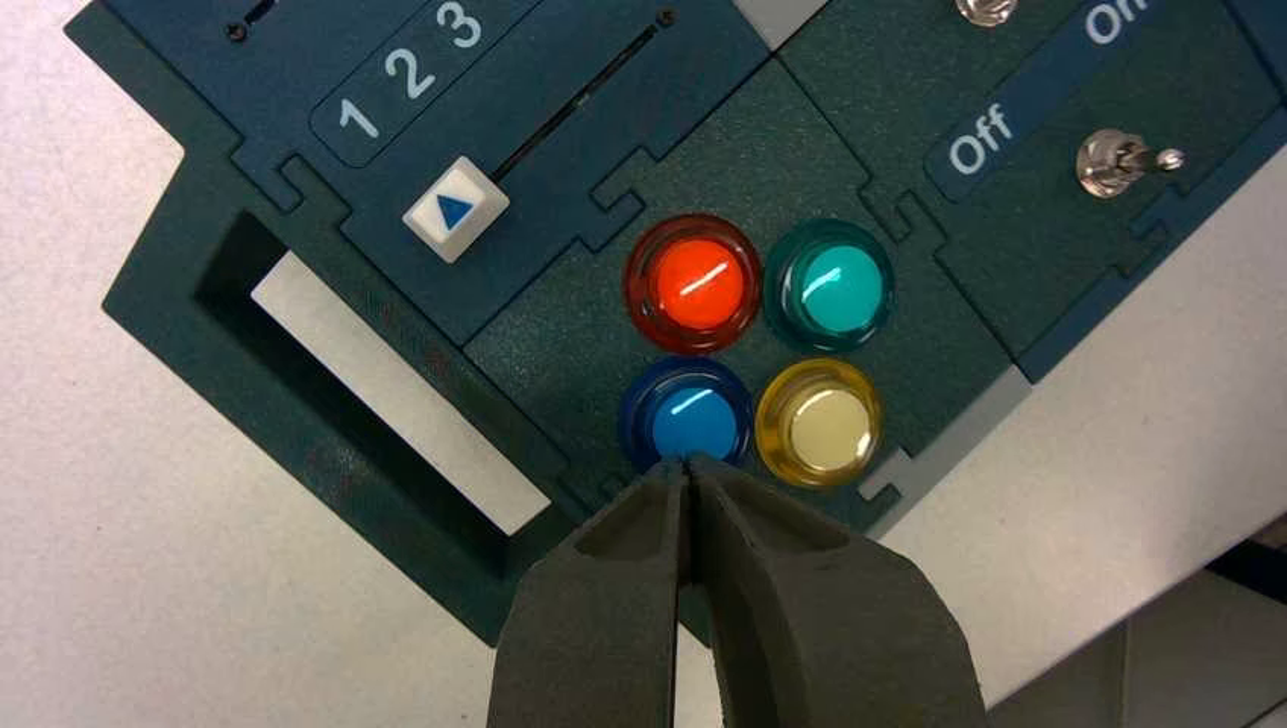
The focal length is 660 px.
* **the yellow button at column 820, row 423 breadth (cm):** 3.1
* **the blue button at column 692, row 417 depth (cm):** 15.3
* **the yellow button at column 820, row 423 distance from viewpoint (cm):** 15.8
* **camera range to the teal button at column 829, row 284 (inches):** 6.0
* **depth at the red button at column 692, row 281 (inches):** 5.8
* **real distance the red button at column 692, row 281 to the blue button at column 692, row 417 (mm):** 31
